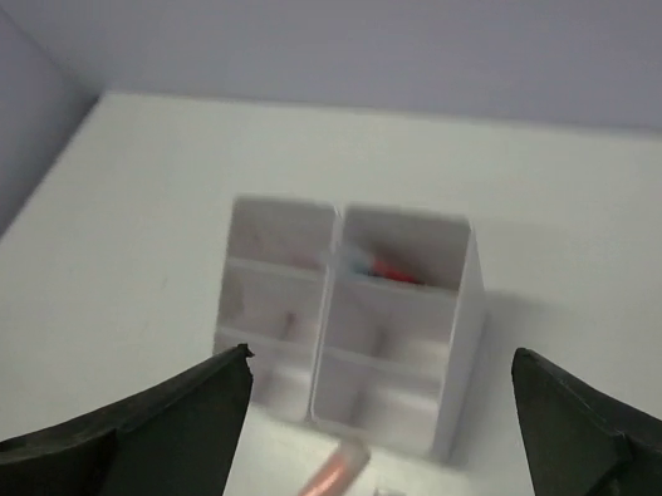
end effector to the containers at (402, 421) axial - 3.6 in
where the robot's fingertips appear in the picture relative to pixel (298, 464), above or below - Above
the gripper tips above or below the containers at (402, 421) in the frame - Above
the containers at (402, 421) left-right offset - Right: 0.3 in
